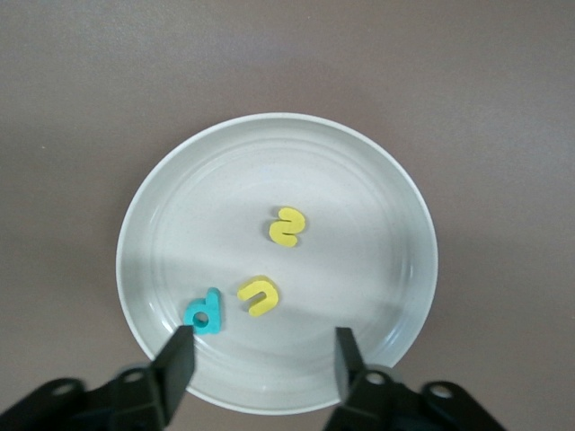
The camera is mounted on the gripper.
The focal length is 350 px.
Input: Give me the range from the camera to the beige plate near 359,180. Answer in centimeters.
Output: 22.0 centimetres.
Input: Give me the range from the camera to the spot at pixel 159,368. Answer in centimeters.
Output: 12.0 centimetres.
Input: Give me the range from the camera to the spot at pixel 64,102. Answer in centimeters.
Output: 20.9 centimetres.
Input: Give me the range from the camera to the spot at pixel 361,284. Answer in centimeters.
Output: 24.2 centimetres.
